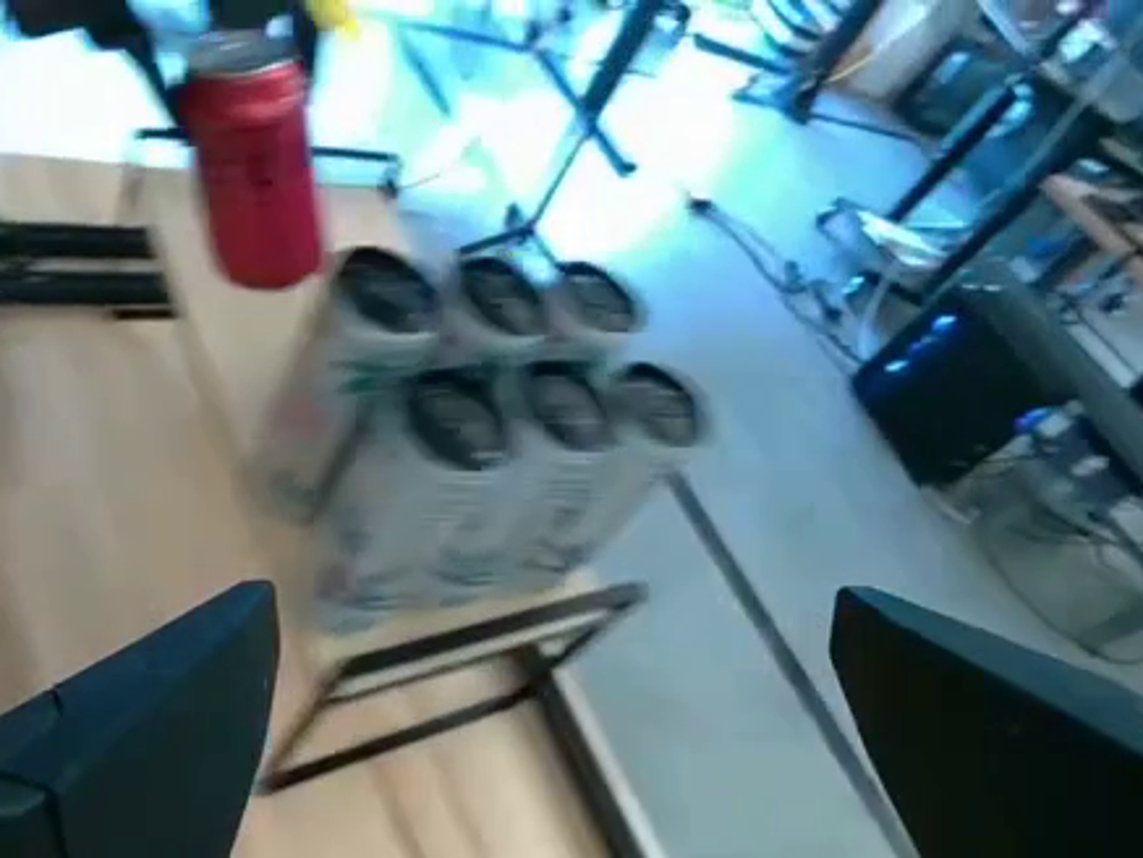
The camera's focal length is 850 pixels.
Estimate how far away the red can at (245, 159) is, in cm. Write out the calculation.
Physical span ≈ 5.8 cm
Edges: (196, 165), (310, 153)
Span in the image = √((310 − 196)² + (165 − 153)²) = 115 px
Depth = focal length × physical span / span in the image = 850 × 5.8 / 115 = 42.9 cm
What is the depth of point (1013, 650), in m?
0.085
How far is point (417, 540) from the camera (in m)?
0.374
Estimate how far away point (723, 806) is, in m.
1.715
